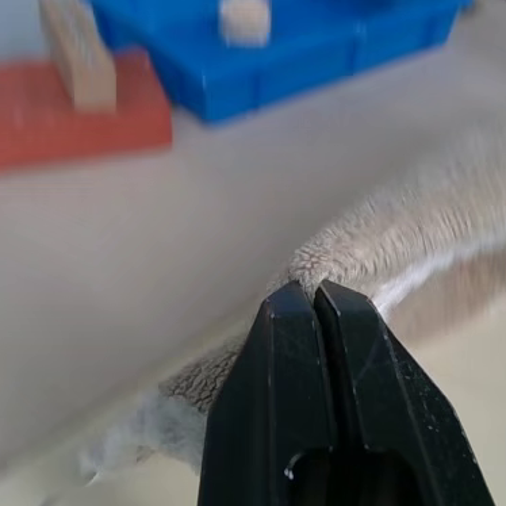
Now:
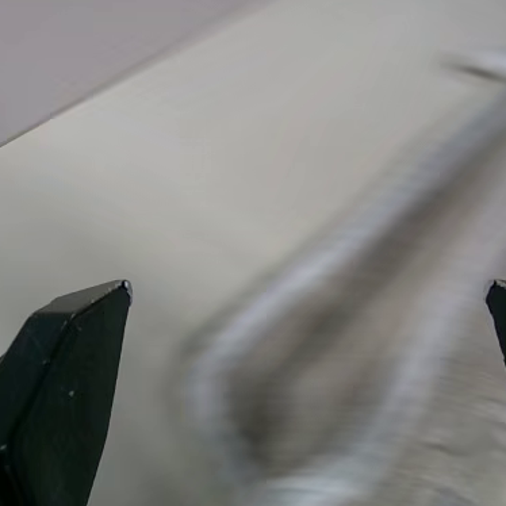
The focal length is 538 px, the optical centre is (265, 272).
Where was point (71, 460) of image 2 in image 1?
on the gripper
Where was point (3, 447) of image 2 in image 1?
on the gripper
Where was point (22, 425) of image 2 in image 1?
on the gripper
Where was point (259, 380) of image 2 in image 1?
out of view
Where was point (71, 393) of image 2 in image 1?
on the gripper
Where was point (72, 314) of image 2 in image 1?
on the gripper
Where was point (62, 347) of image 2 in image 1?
on the gripper
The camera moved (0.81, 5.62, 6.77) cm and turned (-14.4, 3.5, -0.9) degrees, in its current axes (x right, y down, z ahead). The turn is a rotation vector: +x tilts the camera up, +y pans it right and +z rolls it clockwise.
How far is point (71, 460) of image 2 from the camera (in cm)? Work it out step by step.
Same point in image 1: it moves with the camera, so can't triangulate
Depth by eye ≈ 7.3 cm
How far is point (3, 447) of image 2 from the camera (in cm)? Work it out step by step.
Same point in image 1: it moves with the camera, so can't triangulate
Depth by eye ≈ 5.8 cm
